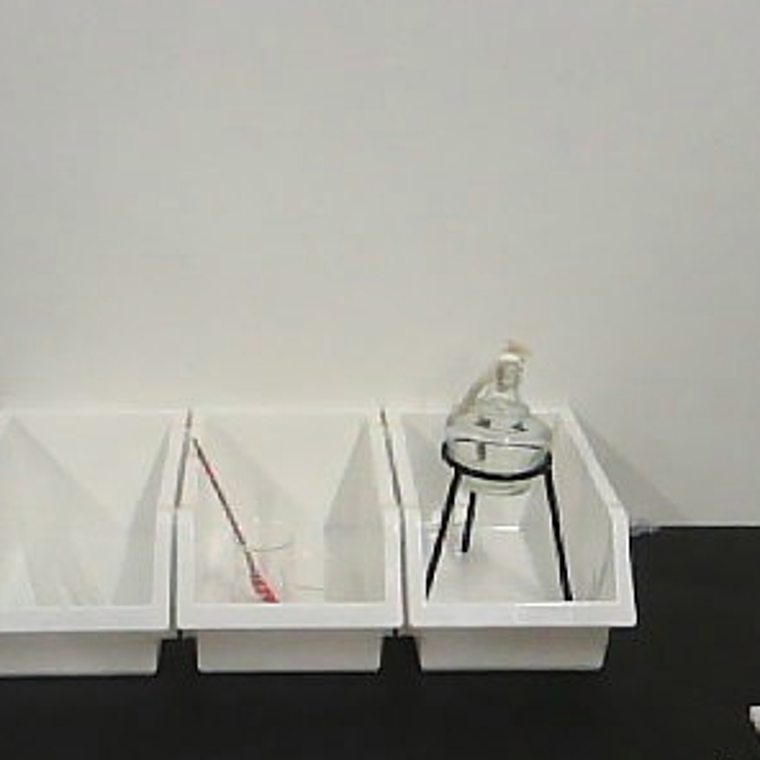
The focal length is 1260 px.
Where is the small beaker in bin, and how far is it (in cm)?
(240, 584), 98.3 cm
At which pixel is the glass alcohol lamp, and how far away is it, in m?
(496, 442), 0.936 m
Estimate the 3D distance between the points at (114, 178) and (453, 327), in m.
0.289
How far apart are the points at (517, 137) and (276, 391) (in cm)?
27.5
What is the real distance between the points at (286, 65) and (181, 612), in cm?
40.4
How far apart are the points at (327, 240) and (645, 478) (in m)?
0.340
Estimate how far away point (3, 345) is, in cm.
101.0
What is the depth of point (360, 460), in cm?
104.1
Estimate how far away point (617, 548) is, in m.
0.869
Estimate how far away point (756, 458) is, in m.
1.066
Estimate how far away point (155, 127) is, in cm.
94.4
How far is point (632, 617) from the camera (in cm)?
85.5
